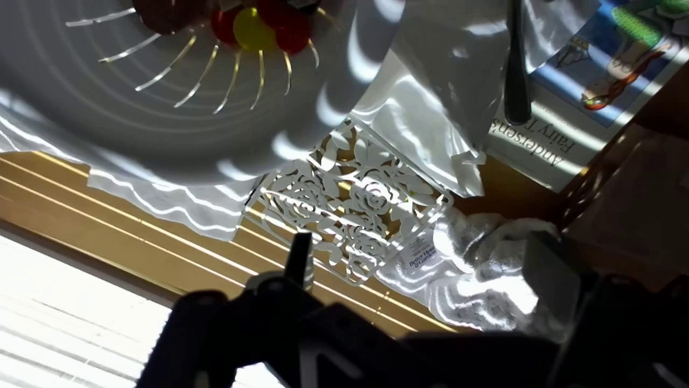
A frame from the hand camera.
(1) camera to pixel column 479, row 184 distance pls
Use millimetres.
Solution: 378 mm
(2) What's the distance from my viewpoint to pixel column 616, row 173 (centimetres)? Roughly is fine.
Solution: 37 cm
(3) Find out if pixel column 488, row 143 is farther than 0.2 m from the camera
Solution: yes
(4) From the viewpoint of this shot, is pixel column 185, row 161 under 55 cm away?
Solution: yes
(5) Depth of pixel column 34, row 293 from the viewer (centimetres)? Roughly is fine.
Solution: 52 cm
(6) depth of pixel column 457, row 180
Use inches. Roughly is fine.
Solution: 15 in
